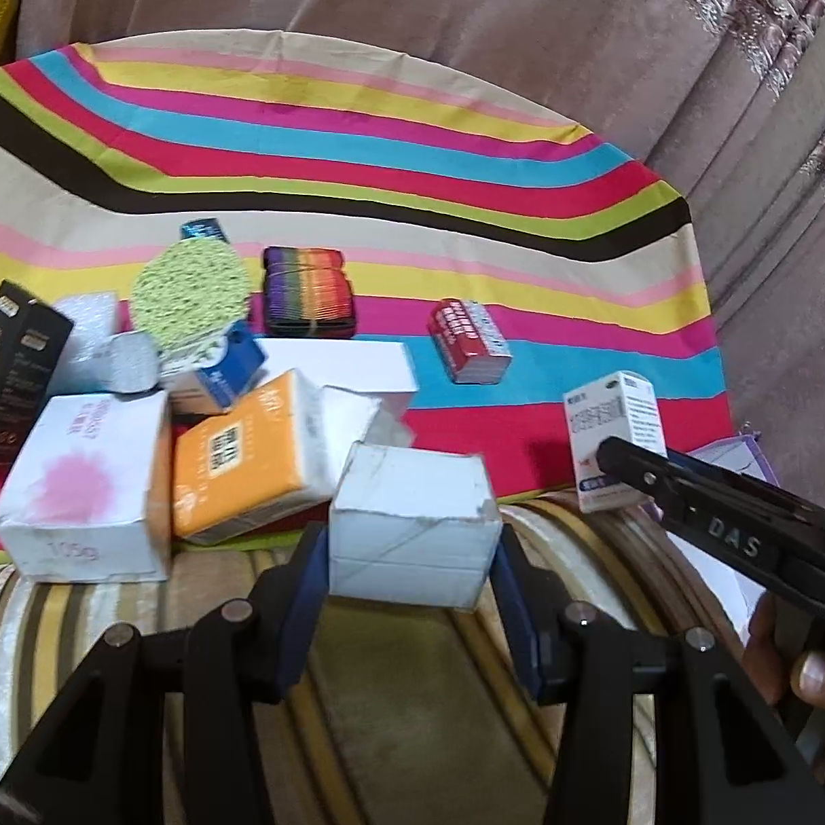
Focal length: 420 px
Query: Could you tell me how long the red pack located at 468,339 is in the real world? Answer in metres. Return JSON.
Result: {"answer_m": 0.068}
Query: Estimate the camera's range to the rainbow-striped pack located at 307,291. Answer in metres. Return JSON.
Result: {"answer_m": 0.241}
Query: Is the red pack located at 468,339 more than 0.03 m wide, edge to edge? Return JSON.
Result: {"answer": true}
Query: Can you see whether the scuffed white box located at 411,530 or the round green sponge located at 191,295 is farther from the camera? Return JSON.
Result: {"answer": "round green sponge"}
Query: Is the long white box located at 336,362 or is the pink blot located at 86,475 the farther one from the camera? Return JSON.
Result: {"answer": "long white box"}
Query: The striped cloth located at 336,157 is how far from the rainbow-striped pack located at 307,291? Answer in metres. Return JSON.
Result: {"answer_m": 0.334}
